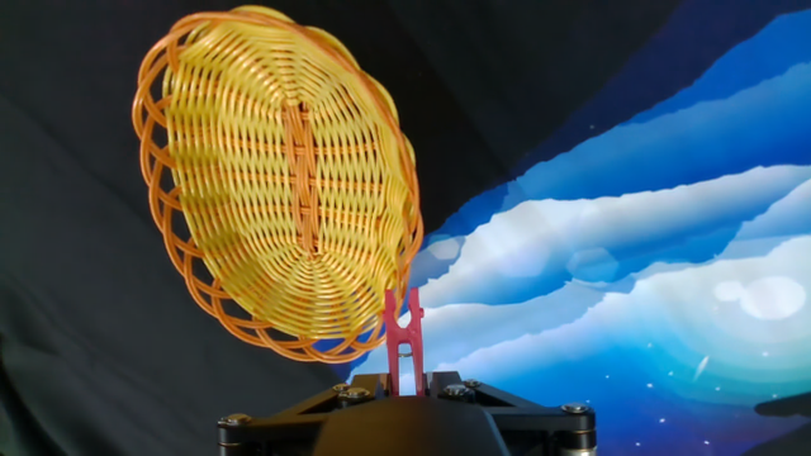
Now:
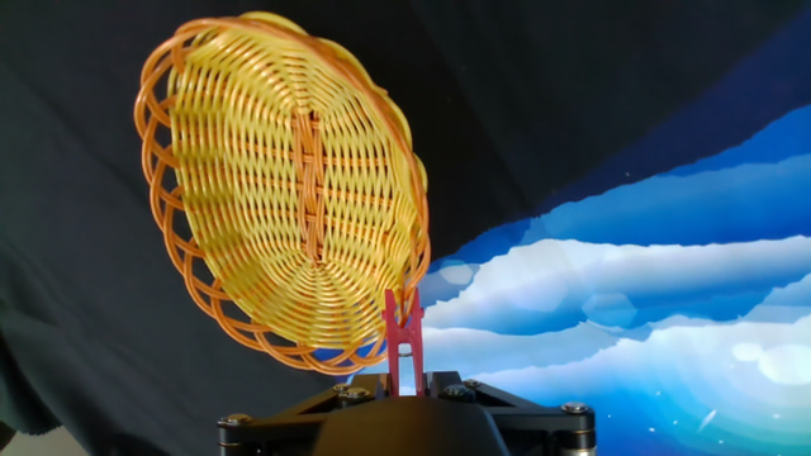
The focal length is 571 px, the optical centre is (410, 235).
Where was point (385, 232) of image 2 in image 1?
[378, 217]
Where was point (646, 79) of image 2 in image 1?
[599, 33]
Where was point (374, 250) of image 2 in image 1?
[368, 236]
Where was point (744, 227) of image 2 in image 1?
[706, 165]
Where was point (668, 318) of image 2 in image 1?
[649, 267]
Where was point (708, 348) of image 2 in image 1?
[691, 293]
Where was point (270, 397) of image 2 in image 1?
[277, 404]
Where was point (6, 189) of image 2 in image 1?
[5, 219]
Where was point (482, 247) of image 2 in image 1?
[465, 218]
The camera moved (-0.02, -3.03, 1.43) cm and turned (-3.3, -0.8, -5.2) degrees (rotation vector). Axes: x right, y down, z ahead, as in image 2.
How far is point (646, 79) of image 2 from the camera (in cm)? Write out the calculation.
Same point in image 1: (599, 33)
Lens distortion: small
Corrected for the turn = (599, 33) rotated by (3.3, 0.8, 5.2) degrees = (632, 13)
Shift in y = 13 − 79 = -66 px
Pixels from centre = 13 − 235 = -222 px
Depth = (focal length × move down − pixels from centre × move ahead) ÷ shift = (571 × (-3.03) − (-222) × 1.43) ÷ (-66) = (-1730.13 − (-317.46)) ÷ (-66) = -1412.67 ÷ (-66) = 21.4 cm
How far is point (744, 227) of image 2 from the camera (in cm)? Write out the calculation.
Same point in image 1: (706, 165)
Lens distortion: small
Corrected for the turn = (706, 165) rotated by (3.3, 0.8, 5.2) degrees = (725, 159)
Shift in y = 159 − 227 = -68 px
Pixels from centre = 159 − 235 = -76 px
Depth = (focal length × move down − pixels from centre × move ahead) ÷ shift = (571 × (-3.03) − (-76) × 1.43) ÷ (-68) = (-1730.13 − (-108.68)) ÷ (-68) = -1621.45 ÷ (-68) = 23.8 cm
